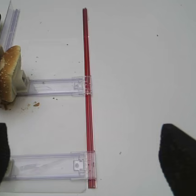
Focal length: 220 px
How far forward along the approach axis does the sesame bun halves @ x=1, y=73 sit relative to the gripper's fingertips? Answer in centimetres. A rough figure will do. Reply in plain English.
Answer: The sesame bun halves @ x=1, y=73 lies ahead of the gripper tips, along the gripper axis, by 20cm.
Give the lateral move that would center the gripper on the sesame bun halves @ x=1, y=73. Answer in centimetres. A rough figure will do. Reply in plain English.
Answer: The side offset from the fingertips to the sesame bun halves @ x=1, y=73 works out to 12cm left.
